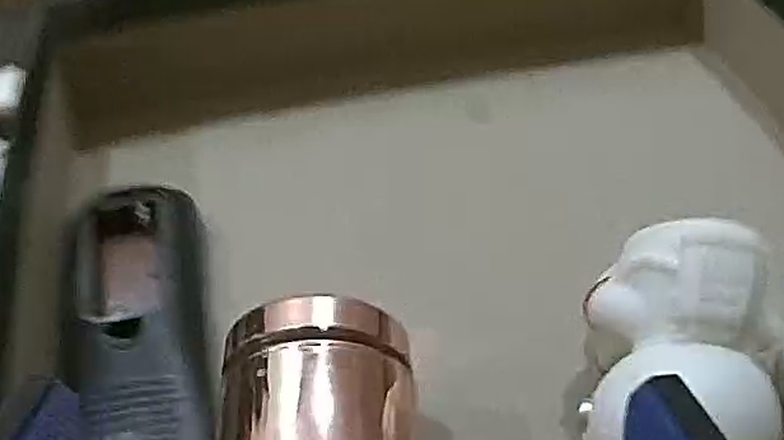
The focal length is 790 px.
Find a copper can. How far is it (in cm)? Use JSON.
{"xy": [317, 370], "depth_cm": 16.4}
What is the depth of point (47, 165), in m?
0.244
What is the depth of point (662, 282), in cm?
16.7
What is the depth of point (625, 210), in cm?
25.0
